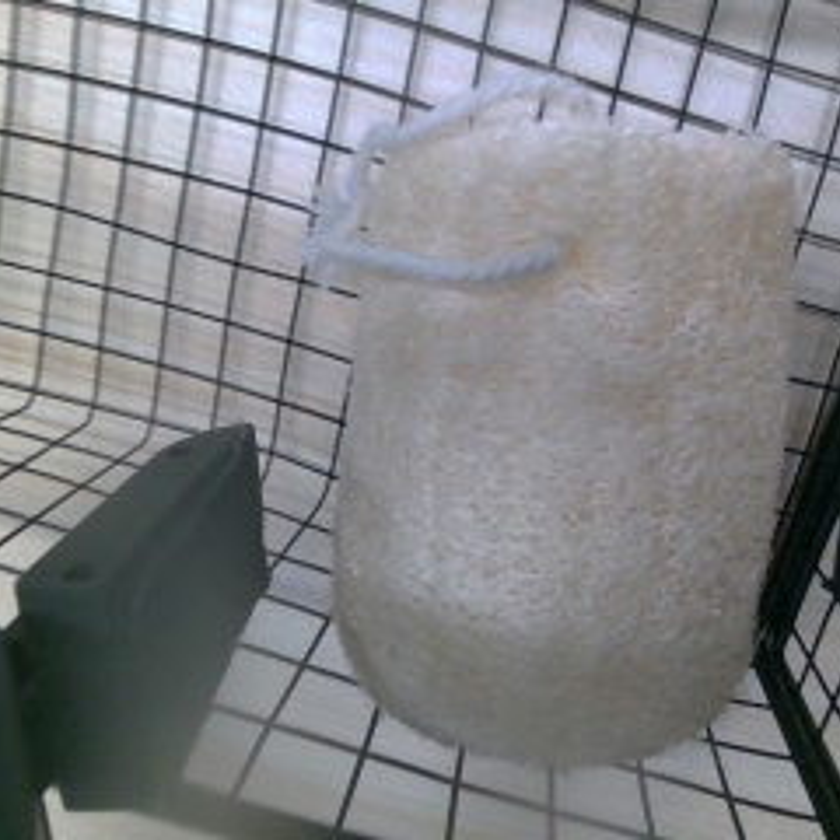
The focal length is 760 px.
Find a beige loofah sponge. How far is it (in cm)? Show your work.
Location: (561, 463)
Edges: (544, 760), (575, 124)
Size in pixels = √((575 - 544)² + (760 - 124)²) = 637 px
Physical size ≈ 7.5 cm
Distance from the camera = focal length × physical size / size in pixels = 760 × 7.5 / 637 = 8.9 cm
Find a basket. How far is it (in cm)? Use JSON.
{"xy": [36, 169], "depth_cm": 15.4}
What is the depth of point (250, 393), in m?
0.158
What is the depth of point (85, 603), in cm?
6.2
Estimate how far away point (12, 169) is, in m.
0.154
